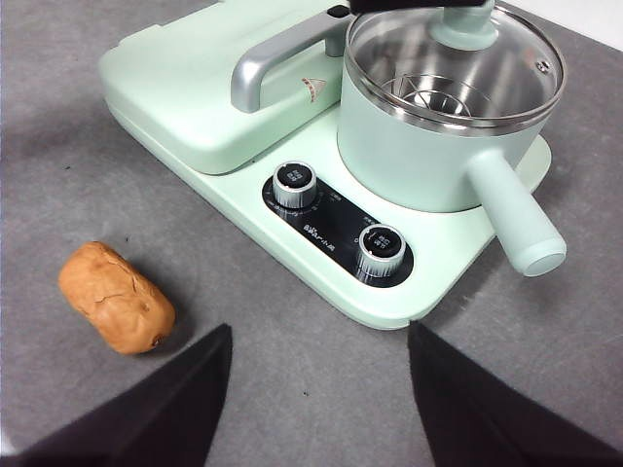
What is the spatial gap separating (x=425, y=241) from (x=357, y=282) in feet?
0.215

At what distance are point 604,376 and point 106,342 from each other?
1.219 ft

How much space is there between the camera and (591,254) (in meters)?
0.398

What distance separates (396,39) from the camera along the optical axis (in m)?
0.346

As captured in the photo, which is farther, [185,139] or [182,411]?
[185,139]

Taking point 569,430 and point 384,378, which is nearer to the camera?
point 569,430

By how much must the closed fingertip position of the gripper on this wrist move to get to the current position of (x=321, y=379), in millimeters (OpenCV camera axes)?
(1, 77, 193)

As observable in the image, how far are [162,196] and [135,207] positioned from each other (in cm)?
2.5

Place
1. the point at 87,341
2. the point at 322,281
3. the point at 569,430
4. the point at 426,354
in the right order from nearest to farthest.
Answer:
the point at 569,430 → the point at 426,354 → the point at 322,281 → the point at 87,341

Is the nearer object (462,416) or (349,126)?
(462,416)

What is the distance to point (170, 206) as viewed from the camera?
0.402 meters

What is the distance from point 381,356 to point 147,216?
9.29 inches

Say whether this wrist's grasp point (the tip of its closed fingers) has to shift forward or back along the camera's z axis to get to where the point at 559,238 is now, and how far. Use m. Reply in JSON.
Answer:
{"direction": "forward", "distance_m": 0.129}

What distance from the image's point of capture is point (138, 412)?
7.8cm

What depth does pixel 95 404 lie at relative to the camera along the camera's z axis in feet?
0.981

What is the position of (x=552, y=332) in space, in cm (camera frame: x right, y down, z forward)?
(18.5, 8.0, 35.0)

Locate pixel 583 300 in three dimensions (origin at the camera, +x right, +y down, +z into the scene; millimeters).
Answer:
(221, 57, 369)

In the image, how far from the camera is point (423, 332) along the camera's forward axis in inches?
4.41

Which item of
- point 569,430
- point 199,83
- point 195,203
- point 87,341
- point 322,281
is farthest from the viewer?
point 195,203

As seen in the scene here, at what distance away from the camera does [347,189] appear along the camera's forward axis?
0.355 meters

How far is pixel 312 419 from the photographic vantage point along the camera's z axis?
30.0cm

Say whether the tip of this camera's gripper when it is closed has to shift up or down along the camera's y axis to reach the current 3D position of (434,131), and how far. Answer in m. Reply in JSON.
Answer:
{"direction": "up", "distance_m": 0.095}

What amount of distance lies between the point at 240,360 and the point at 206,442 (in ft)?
0.739

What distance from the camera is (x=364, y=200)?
1.144 feet

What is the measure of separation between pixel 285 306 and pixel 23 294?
0.204 meters

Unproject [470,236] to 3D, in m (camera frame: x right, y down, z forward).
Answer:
(0.114, 0.004, 0.333)

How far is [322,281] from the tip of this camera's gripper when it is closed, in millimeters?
182
